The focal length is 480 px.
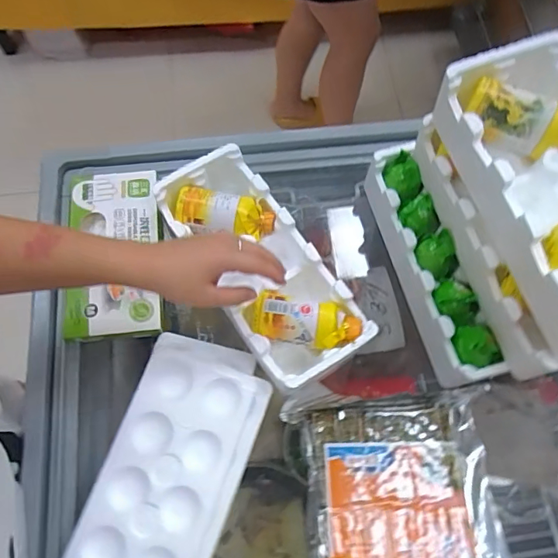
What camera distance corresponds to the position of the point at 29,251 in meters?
0.410

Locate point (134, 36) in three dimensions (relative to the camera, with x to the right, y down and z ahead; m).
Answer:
(-0.516, -0.866, 1.677)

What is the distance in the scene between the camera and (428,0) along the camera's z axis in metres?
1.628

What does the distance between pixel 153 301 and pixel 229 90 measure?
4.792 ft

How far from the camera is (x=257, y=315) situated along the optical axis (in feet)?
1.762

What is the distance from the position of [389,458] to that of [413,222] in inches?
10.61

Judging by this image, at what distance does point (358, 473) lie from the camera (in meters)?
0.511

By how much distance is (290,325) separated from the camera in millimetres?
526

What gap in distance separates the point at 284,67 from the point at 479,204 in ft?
4.191

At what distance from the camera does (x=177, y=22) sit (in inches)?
63.39

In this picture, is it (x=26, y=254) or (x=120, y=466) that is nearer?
(x=26, y=254)

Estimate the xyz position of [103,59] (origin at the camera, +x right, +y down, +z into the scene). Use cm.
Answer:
(-68.5, -85.7, 183.6)

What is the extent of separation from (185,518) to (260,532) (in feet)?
0.742

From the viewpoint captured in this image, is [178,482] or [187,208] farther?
[187,208]

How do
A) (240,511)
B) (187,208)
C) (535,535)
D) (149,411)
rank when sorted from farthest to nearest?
(535,535), (240,511), (187,208), (149,411)

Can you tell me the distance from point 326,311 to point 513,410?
0.431m

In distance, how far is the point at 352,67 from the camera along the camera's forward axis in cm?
155.8

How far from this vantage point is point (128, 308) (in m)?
0.567

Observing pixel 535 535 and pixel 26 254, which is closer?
pixel 26 254

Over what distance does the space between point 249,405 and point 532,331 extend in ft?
1.015

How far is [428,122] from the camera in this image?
53.1cm

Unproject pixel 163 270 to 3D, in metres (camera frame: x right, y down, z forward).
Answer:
(-0.102, -0.009, 0.422)

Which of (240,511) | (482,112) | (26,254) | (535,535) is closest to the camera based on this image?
(26,254)
